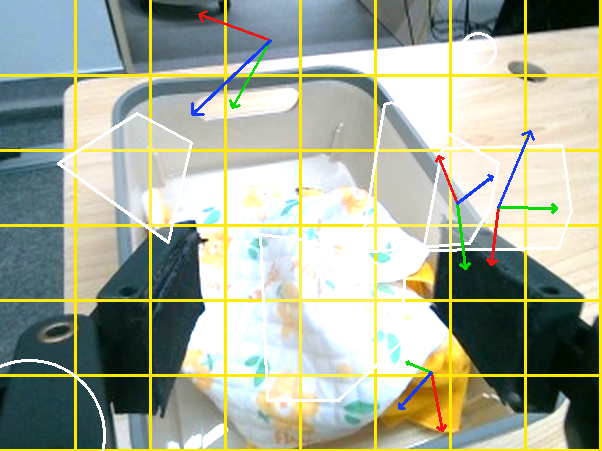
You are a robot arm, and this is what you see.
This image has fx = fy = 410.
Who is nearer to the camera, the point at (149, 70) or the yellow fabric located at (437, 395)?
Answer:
the yellow fabric located at (437, 395)
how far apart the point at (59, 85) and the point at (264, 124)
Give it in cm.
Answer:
127.7 cm
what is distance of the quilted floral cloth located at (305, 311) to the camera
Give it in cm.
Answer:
18.0 cm
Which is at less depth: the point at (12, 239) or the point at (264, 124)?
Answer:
the point at (264, 124)
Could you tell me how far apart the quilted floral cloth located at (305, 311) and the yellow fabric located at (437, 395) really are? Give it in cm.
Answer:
9.8 cm
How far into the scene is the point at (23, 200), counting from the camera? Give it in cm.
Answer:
104.5 cm
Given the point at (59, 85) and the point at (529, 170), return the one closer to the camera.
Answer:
the point at (529, 170)
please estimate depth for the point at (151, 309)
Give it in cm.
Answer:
7.0 cm
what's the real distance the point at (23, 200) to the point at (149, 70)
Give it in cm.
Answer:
65.0 cm
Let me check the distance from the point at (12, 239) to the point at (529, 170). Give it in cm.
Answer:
109.8 cm
